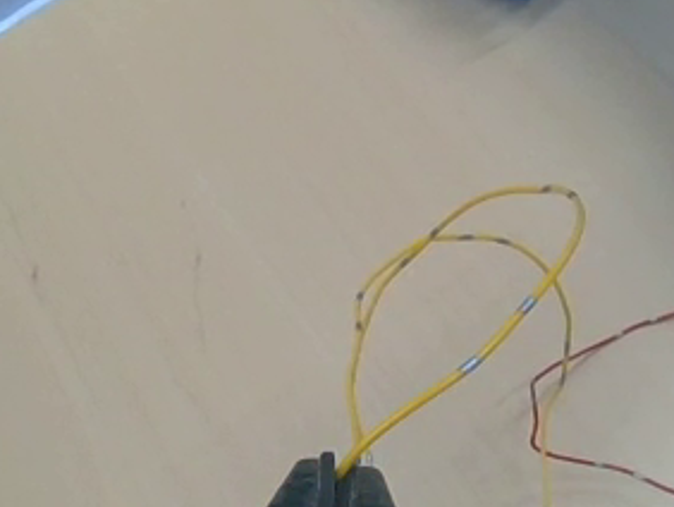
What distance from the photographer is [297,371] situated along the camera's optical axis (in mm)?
382

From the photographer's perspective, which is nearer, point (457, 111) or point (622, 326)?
point (622, 326)

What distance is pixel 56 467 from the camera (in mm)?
386

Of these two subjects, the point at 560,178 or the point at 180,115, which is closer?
the point at 560,178

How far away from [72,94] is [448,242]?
21.8 centimetres

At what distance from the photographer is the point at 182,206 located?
1.444 ft

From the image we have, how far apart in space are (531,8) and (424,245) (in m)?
0.135

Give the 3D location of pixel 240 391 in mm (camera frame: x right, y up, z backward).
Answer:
(-40, -57, -384)

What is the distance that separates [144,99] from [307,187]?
107 millimetres

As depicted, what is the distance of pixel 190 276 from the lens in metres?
0.420

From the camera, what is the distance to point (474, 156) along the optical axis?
0.417 meters

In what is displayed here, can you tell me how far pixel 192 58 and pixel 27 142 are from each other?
0.092 m

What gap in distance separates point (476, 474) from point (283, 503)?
9.32 inches

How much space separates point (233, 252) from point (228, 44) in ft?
0.402

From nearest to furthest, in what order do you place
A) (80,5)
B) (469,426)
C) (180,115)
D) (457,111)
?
(469,426), (457,111), (180,115), (80,5)

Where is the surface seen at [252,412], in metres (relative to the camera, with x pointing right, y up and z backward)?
(-0.034, -0.065, -0.378)

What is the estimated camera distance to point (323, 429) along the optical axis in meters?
0.367

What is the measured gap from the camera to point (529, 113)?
42.3cm

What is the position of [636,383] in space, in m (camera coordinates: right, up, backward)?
(0.114, -0.049, -0.347)

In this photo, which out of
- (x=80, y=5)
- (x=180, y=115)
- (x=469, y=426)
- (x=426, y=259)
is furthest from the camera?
(x=80, y=5)

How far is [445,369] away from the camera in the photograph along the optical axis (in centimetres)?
36.8

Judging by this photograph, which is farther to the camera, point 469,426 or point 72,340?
point 72,340

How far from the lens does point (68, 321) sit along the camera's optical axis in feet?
1.385
